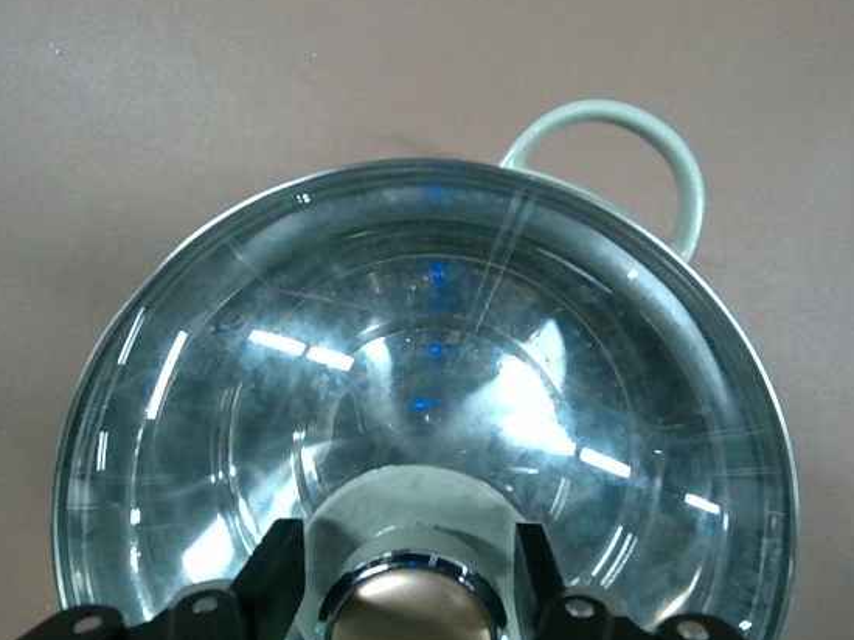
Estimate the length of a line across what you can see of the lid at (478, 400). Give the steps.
Physical size: about 23.6 cm
Edge pixels: (82, 383), (778, 414)
Size in pixels = sqrt((778 - 82)^2 + (414 - 383)^2) = 697 px
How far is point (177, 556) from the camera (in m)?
0.226
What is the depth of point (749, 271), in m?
0.320
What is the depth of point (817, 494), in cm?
33.1
